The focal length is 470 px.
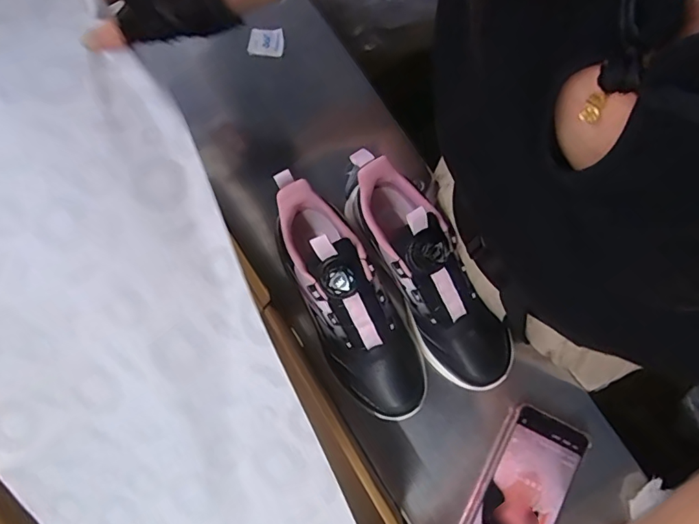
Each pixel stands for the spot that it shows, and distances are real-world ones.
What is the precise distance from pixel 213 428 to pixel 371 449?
0.634ft

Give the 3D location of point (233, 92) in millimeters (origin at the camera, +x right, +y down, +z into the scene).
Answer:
(-155, -226, 631)

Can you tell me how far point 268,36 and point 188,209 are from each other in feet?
0.984

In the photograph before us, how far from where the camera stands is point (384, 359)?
0.462 meters

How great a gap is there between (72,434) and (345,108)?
54.0 cm

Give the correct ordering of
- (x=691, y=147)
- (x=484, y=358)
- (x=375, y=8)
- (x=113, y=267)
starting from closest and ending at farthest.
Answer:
(x=691, y=147), (x=113, y=267), (x=484, y=358), (x=375, y=8)

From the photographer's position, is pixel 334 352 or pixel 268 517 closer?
pixel 268 517

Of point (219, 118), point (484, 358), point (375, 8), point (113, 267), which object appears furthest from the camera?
point (375, 8)

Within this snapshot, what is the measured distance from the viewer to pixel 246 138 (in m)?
0.680

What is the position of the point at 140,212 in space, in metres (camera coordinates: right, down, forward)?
(-0.181, -0.043, 0.410)

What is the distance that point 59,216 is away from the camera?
0.404m

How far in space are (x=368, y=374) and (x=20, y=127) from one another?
1.262ft

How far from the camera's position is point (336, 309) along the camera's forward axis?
0.450 meters

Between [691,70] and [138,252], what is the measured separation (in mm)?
388

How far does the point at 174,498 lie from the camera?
0.420m

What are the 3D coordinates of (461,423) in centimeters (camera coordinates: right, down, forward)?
(12.1, 17.6, 51.7)

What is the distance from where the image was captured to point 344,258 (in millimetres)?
428

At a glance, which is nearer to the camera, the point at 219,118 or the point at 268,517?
the point at 268,517

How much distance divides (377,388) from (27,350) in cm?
31.7

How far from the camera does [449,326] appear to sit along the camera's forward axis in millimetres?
457

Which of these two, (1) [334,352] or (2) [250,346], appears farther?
(1) [334,352]

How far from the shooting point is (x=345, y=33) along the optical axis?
84.9cm

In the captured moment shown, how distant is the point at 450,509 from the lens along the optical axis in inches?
22.15
